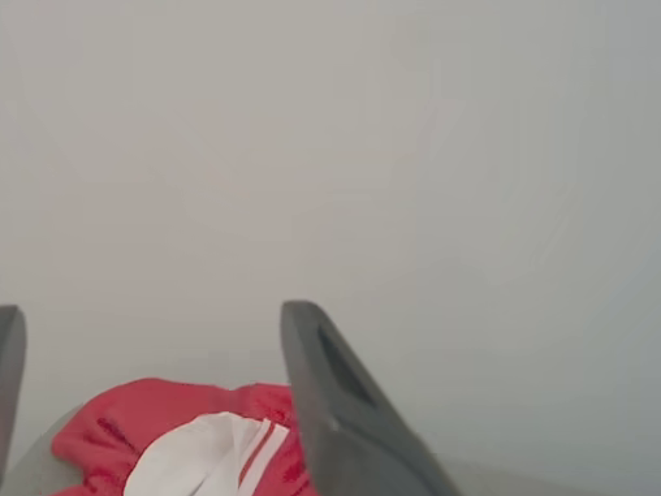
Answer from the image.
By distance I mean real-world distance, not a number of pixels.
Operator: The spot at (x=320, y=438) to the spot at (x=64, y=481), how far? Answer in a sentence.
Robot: distance from the spot at (x=320, y=438) to the spot at (x=64, y=481) is roughly 41.9 cm
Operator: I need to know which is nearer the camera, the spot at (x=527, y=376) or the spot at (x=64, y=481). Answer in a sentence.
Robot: The nearer to the camera, of the spot at (x=527, y=376) and the spot at (x=64, y=481), is the spot at (x=64, y=481).
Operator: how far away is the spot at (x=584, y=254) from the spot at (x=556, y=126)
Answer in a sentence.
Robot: Measured point to point, the spot at (x=556, y=126) and the spot at (x=584, y=254) are 11.7 cm apart.
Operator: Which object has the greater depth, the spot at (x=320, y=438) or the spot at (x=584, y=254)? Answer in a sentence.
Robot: Measured from the camera, the farther of the spot at (x=320, y=438) and the spot at (x=584, y=254) is the spot at (x=584, y=254).
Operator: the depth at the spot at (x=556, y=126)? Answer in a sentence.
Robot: Relative to the camera, the spot at (x=556, y=126) sits at a depth of 56.0 cm.
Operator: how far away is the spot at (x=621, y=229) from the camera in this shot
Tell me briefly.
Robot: The spot at (x=621, y=229) sits 59.8 cm from the camera.
